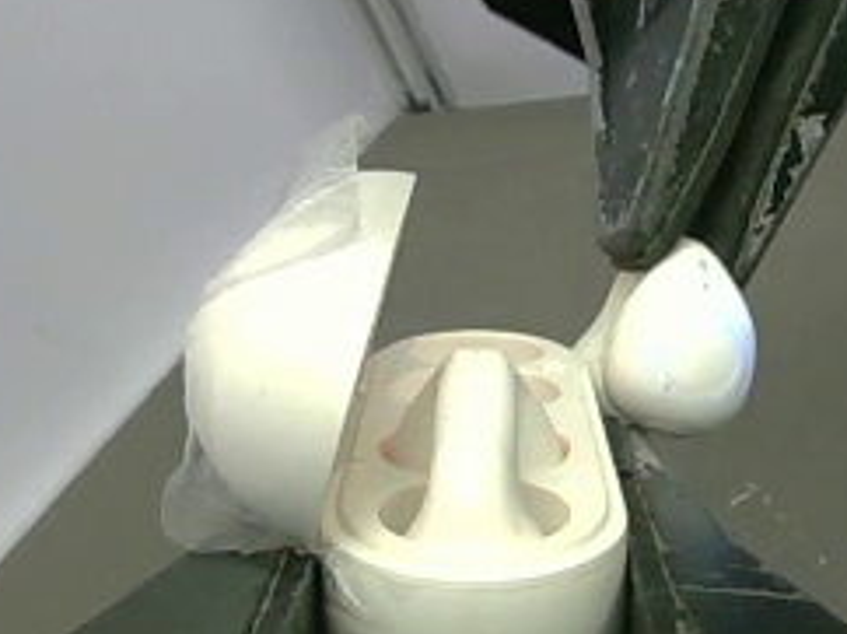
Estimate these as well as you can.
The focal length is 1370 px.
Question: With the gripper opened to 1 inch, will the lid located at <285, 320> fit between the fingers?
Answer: yep

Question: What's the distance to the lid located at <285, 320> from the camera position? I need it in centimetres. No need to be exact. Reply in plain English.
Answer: The lid located at <285, 320> is at a depth of 10 centimetres.

